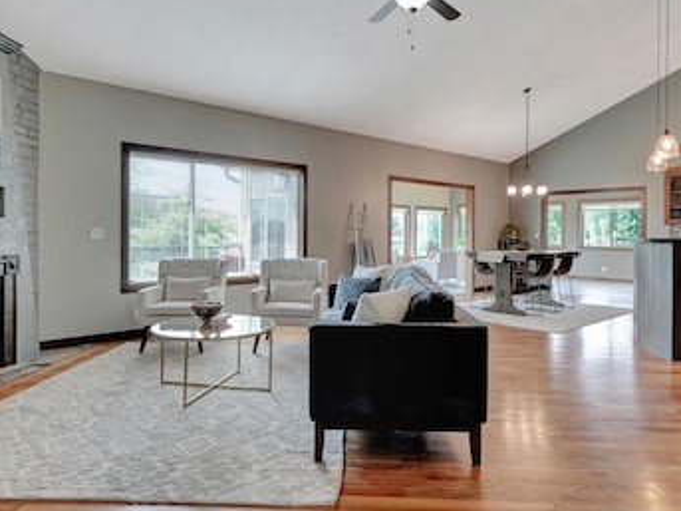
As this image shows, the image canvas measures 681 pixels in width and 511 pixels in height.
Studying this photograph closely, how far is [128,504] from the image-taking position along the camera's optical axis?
2521mm

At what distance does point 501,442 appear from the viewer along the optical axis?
3216 millimetres

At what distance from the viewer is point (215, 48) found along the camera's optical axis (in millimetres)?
5244

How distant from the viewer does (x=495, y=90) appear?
25.2 feet

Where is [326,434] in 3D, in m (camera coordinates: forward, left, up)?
(3.38, 0.08, -1.09)

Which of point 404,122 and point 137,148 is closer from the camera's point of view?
point 137,148

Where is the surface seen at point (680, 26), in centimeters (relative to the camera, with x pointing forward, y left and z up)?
(714, -484, 327)

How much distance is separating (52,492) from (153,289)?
286 cm

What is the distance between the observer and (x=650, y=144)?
370 inches

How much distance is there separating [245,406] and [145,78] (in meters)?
3.83

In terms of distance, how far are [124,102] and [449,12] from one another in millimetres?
3815

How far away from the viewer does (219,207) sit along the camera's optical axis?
686 cm

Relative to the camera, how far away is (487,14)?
18.0 feet

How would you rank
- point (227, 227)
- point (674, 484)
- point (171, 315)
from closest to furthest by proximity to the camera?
point (674, 484)
point (171, 315)
point (227, 227)

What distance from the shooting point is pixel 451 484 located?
2718 mm

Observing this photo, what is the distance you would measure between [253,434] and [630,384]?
304 centimetres

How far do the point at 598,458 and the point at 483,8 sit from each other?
4.42 metres

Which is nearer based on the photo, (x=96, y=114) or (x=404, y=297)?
(x=404, y=297)

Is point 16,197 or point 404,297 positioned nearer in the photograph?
point 404,297

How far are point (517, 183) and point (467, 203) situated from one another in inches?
56.3

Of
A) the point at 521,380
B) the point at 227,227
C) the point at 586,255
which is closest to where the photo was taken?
the point at 521,380

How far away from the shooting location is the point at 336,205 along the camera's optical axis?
8.05 meters

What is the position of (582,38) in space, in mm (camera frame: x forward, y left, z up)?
(6697, -3222, 2896)
